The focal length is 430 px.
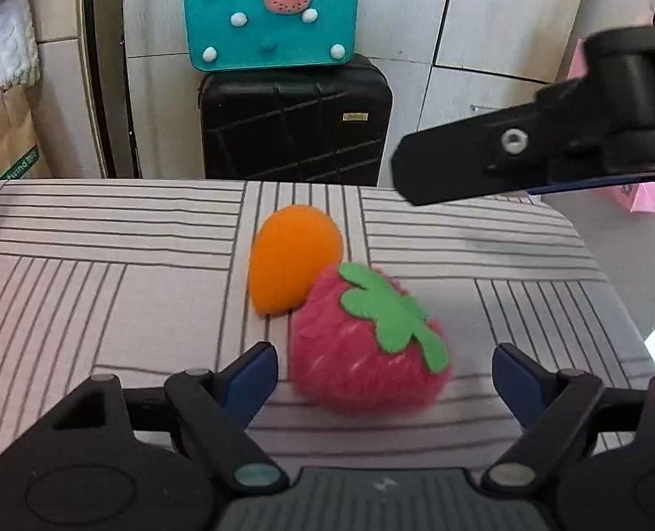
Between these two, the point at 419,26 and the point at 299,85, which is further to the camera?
the point at 419,26

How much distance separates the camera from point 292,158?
0.777 meters

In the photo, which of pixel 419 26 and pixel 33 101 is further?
pixel 33 101

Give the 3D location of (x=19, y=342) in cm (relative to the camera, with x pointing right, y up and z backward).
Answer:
(-14.6, -3.7, -16.4)

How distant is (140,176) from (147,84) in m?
0.256

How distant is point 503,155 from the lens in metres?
0.083

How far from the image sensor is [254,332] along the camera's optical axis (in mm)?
186

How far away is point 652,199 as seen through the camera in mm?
591

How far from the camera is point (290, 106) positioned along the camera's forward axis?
27.85 inches

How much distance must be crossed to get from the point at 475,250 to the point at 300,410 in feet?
0.454

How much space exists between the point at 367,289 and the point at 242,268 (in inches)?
3.06

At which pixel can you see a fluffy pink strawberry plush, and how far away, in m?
(357, 350), 0.145 m

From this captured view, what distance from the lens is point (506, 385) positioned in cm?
13.1

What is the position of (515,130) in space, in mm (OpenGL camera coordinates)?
(37, 27, -77)

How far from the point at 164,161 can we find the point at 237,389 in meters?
1.009

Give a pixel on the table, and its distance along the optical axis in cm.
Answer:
(89, 297), 18.7 cm

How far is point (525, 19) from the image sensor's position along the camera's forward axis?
80.8 cm

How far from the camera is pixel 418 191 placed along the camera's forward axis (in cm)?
10.6

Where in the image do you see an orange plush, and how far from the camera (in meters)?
(293, 263), 0.180 meters

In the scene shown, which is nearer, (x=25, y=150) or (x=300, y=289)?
(x=300, y=289)
